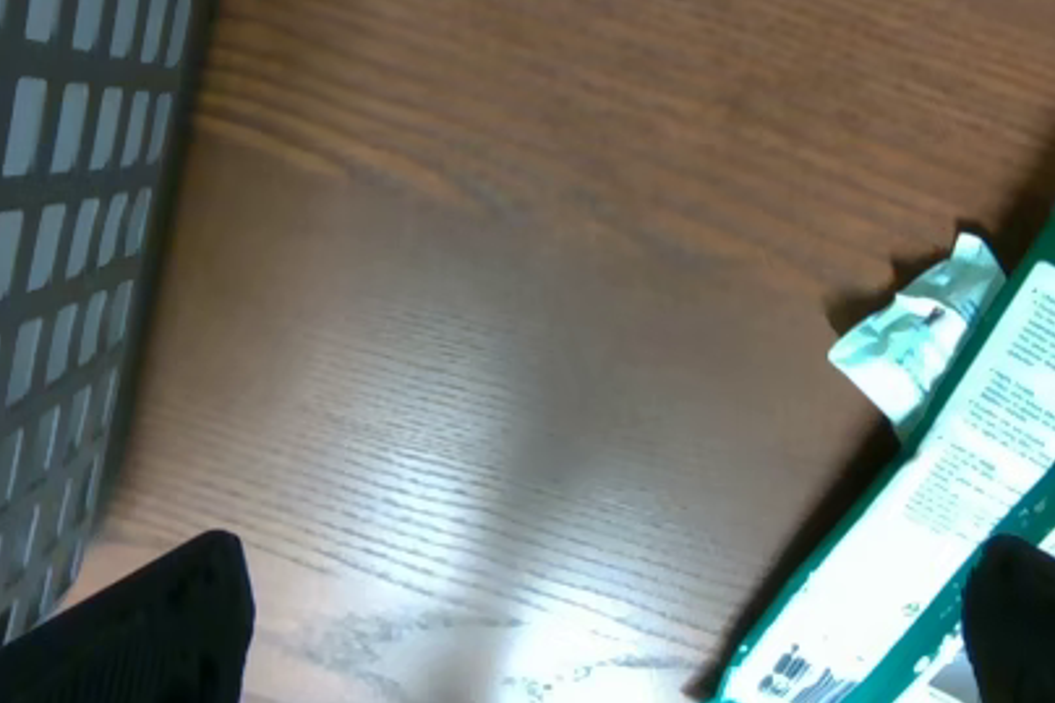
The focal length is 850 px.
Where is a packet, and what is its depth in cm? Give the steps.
Pixel: (894, 354)
Edge pixels: (867, 393), (1001, 273)
Apparent size = √((1001 - 867)² + (393 - 273)²) = 180 px
True size ≈ 7.6 cm
Depth = focal length · true size / apparent size = 850 · 7.6 / 180 = 35.9 cm
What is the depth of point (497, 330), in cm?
38.0
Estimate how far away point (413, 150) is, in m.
0.368
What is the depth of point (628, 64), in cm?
36.4
